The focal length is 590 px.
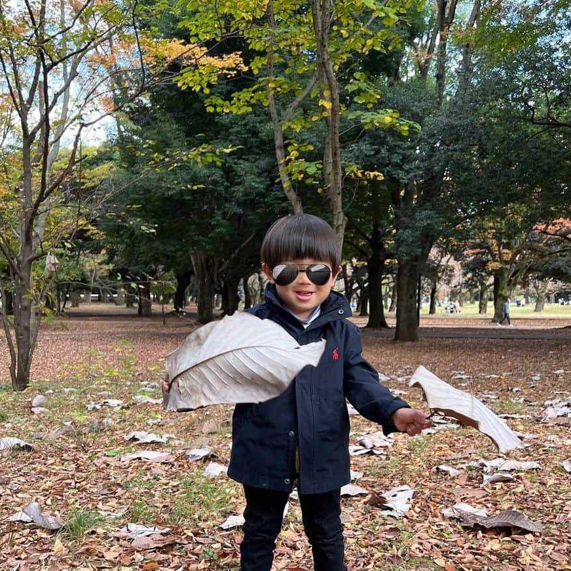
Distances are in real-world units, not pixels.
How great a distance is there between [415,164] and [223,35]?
27.2 ft

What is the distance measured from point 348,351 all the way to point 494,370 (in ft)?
30.7

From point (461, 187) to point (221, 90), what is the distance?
6620mm

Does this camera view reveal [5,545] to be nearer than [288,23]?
Yes

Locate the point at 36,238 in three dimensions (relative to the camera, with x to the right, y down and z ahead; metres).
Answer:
(-3.43, -0.65, 8.31)

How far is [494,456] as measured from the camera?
460 cm

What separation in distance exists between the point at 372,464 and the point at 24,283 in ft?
16.6

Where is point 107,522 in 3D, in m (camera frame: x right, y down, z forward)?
(-1.02, 1.35, 3.38)

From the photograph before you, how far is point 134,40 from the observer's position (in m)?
6.78

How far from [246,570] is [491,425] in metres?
1.24

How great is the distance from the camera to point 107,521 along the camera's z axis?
3.39 metres

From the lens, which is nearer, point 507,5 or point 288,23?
point 288,23

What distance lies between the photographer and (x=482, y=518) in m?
3.23

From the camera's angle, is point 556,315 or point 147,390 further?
point 556,315

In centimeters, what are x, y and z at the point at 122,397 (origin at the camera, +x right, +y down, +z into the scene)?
(-215, 148, 784)

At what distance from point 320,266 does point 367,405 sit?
0.56m

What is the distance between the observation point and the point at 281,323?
7.64 ft

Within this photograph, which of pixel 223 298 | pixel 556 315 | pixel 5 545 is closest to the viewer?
pixel 5 545

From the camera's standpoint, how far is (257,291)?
4043 centimetres

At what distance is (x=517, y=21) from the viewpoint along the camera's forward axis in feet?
43.0

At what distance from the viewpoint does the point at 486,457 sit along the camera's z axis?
15.0 feet

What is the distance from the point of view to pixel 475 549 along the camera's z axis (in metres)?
2.96

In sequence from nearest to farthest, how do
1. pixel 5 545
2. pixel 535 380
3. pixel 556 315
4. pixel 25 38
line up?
pixel 5 545, pixel 25 38, pixel 535 380, pixel 556 315
